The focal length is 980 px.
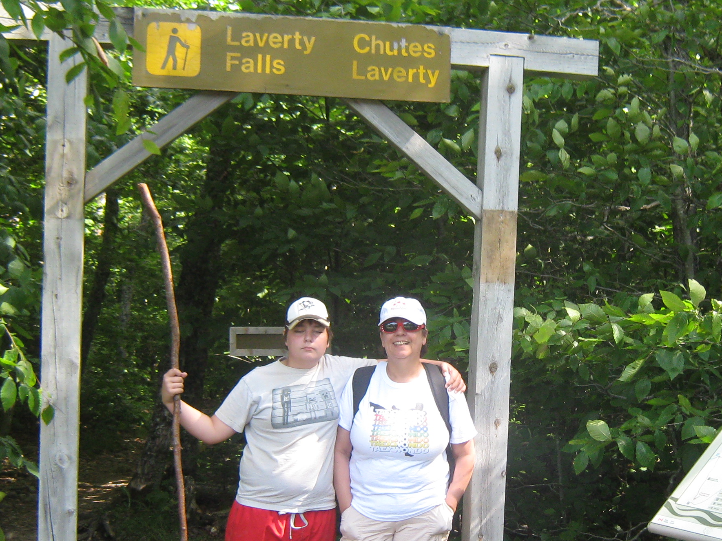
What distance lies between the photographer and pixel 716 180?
4.93m

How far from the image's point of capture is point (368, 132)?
20.4ft

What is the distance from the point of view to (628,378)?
12.9 feet

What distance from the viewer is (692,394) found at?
476 centimetres

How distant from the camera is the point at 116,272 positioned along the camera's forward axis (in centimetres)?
1199

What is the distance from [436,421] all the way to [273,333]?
3.08 feet

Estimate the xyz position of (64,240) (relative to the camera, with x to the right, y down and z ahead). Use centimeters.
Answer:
(-126, -12, 426)

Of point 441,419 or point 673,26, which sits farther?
point 673,26

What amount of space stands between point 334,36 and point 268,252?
7.42 feet

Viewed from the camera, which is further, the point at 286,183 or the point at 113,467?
the point at 113,467

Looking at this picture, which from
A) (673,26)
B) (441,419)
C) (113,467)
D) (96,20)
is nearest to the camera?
(96,20)

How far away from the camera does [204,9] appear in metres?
4.44

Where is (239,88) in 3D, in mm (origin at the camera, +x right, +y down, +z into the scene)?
(-520, -779, 4317)

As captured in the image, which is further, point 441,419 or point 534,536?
point 534,536

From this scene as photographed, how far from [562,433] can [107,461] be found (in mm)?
6118

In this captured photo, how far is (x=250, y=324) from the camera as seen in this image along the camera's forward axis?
7.26 metres

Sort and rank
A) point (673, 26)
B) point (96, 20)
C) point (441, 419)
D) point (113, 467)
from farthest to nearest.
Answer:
point (113, 467)
point (673, 26)
point (441, 419)
point (96, 20)

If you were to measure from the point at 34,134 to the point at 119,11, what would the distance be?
235 centimetres

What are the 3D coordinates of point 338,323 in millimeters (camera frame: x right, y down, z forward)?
(-147, 350, 6441)

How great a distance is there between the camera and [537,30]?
18.1 feet

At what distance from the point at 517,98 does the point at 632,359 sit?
130cm

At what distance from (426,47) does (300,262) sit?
2.41 meters

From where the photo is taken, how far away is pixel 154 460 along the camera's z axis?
25.2ft
